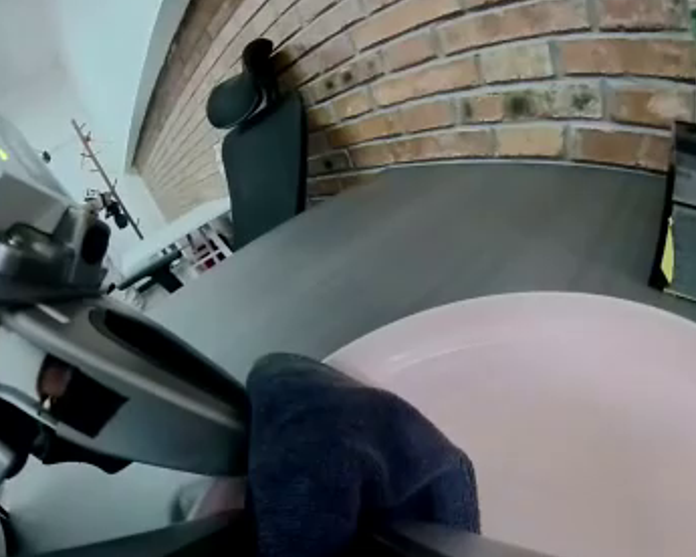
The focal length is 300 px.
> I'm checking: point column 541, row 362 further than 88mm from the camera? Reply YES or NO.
YES
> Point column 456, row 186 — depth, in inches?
Somewhere near 17.4in.
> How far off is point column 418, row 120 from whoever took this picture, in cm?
57.6cm from the camera.
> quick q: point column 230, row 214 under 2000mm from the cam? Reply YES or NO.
YES
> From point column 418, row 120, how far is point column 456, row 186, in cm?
My estimate is 21.6cm.
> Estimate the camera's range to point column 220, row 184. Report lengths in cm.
Estimated at 145.7cm.
